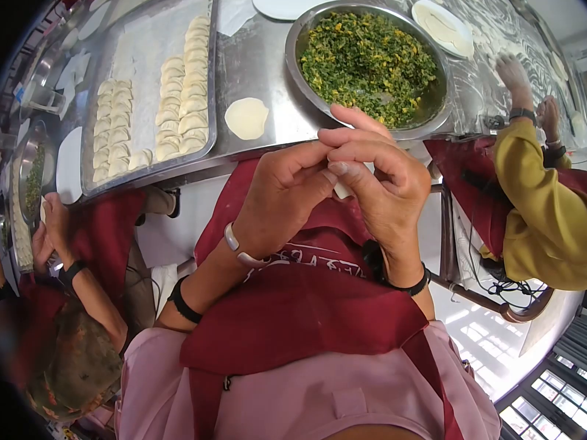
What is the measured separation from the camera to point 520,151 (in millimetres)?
226

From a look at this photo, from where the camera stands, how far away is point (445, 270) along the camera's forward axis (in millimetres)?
601

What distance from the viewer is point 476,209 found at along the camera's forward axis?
0.438 m

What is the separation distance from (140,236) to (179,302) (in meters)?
1.012

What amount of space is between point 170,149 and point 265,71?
217 millimetres

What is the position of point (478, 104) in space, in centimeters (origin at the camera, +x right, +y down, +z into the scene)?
(42.5, -27.5, 34.8)

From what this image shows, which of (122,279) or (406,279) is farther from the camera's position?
(122,279)

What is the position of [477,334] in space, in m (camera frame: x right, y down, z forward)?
(3.426, 2.221, 2.834)

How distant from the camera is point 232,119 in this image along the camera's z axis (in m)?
0.349

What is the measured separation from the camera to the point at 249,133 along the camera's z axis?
0.350 m

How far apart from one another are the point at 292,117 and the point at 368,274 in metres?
0.290

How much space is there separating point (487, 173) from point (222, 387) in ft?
2.072

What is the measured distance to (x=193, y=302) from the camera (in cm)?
21.8

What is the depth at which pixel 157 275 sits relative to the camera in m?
0.573

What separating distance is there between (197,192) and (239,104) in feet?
2.358

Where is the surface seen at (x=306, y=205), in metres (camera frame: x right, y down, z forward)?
(0.011, -0.012, 0.185)

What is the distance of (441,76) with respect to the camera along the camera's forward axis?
0.283 meters

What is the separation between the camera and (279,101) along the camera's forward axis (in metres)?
0.360

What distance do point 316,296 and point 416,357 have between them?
116mm
